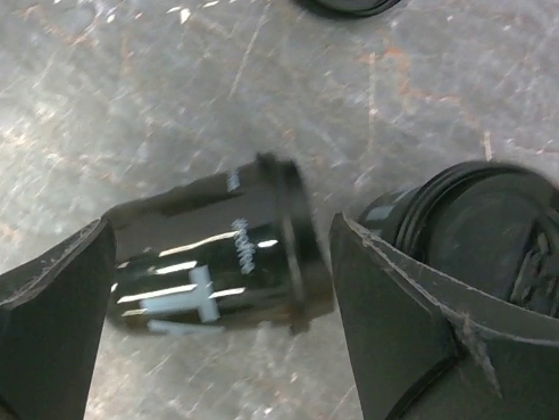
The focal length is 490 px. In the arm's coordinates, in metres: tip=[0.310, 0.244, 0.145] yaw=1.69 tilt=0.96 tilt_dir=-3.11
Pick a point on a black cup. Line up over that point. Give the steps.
Black cup: pixel (220, 268)
Spot straight below the gripper: (203, 221)
Offset right in the image ≈ 0.007 m
Offset up in the image ≈ -0.020 m
Image right, in the arm's axes = (cos(yaw), sin(yaw)) = (cos(1.69), sin(1.69)) = (-0.119, 0.993)
Image up, in the arm's axes = (-sin(yaw), cos(yaw)) = (-0.993, -0.119)
Move = offset right × image right + offset up × image up = 0.007 × (-0.119, 0.993) + (-0.020) × (-0.993, -0.119) = (0.019, 0.009) m
Goal = tip + move = (0.310, 0.244) + (0.019, 0.009) = (0.329, 0.253) m
Distance to move = √(0.019² + 0.009²) = 0.021 m
Lined up to begin with (within 0.02 m)? 0.021 ≥ 0.02, so no
